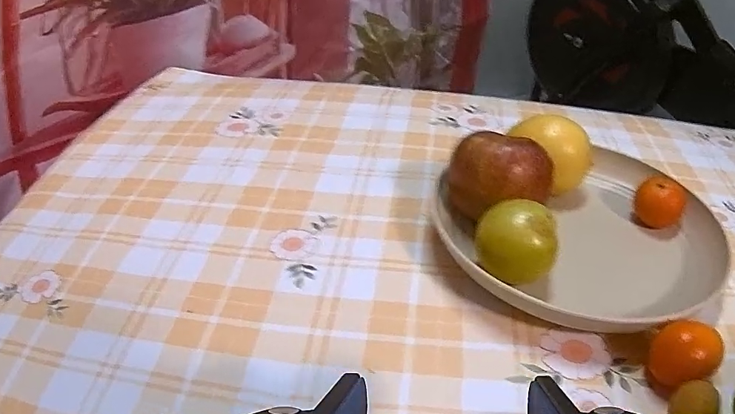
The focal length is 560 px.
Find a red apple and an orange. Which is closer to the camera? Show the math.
Red apple: pixel (490, 167), depth ≈ 31.9 cm
Orange: pixel (687, 348), depth ≈ 25.4 cm
Compare the depths: 25.4 < 31.9
Closer: orange
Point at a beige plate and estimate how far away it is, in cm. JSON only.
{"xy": [618, 277], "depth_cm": 33.1}
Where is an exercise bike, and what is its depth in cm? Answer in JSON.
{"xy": [602, 39], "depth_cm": 137.2}
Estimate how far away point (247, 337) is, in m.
0.274
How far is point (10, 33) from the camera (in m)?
0.404
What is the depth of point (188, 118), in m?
0.466
